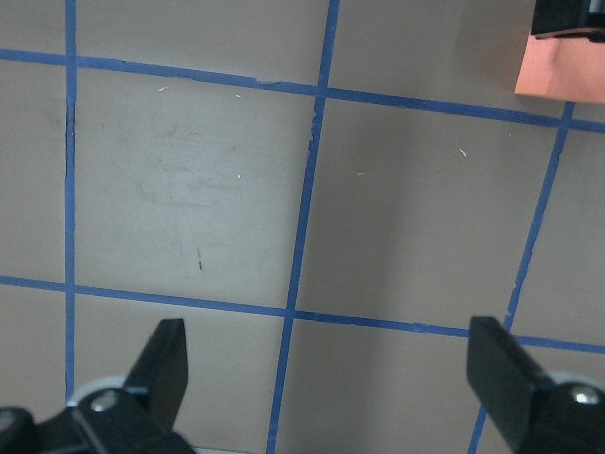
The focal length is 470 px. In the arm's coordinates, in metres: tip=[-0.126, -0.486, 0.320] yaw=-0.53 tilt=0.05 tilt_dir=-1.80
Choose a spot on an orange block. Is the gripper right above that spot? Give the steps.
Orange block: at (559, 68)
Spot straight below the gripper: (305, 170)
Error right in the image ≈ 0.207 m
Error up in the image ≈ 0.091 m
Image right, in the arm's axes = (cos(yaw), sin(yaw)) = (cos(-0.53), sin(-0.53)) = (0.863, -0.506)
Image up, in the arm's axes = (-sin(yaw), cos(yaw)) = (0.506, 0.863)
Move = error right * image right + error up * image up = 0.207 * (0.863, -0.506) + 0.091 * (0.506, 0.863) = (0.225, -0.026) m
Goal = tip + move = (-0.126, -0.486) + (0.225, -0.026) = (0.099, -0.512) m
Length of the move = sqrt(0.225^2 + (-0.026)^2) = 0.226 m
Lined up (within 0.02 m)? 0.226 >= 0.02, so no
